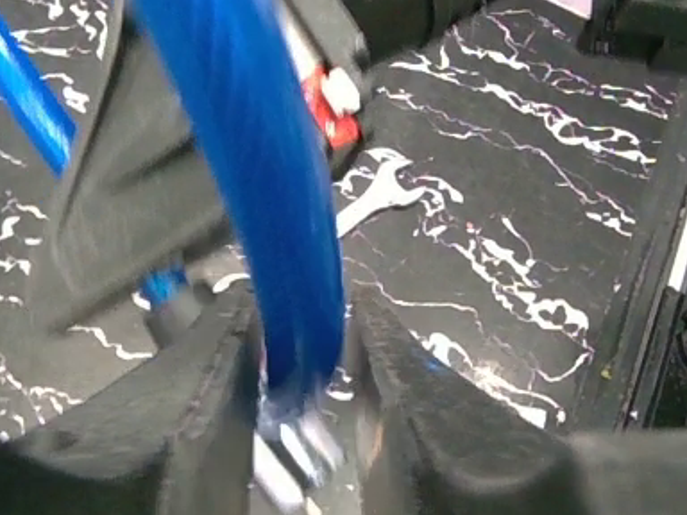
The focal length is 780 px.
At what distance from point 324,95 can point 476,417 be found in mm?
117

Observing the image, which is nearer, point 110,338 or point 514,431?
point 514,431

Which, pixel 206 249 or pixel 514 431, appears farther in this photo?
pixel 206 249

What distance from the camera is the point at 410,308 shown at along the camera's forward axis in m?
0.543

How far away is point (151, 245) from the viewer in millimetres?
189

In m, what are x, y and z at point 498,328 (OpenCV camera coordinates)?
(0.107, 0.048, 0.548)

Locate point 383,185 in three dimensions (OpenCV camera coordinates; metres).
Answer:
(0.029, -0.054, 0.573)

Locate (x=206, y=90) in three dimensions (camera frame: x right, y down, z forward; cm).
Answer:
(-1.4, -1.7, 7.5)

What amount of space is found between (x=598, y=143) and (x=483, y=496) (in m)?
0.619

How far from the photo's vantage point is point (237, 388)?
102mm

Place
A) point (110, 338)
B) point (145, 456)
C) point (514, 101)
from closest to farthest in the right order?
1. point (145, 456)
2. point (110, 338)
3. point (514, 101)

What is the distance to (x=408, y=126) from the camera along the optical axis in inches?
23.52

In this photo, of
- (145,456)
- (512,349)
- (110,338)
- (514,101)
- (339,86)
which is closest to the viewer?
(145,456)

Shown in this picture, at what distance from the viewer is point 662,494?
0.033m

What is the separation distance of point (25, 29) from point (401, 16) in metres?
0.457

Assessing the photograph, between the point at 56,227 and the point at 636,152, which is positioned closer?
the point at 56,227

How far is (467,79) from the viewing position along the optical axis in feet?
2.042

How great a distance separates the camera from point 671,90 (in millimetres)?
656

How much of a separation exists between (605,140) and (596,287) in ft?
0.423

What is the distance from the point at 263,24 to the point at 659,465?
0.184 feet

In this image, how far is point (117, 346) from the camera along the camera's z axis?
498 millimetres

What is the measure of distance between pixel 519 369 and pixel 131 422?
19.05 inches

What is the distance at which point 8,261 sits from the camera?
50.5 centimetres
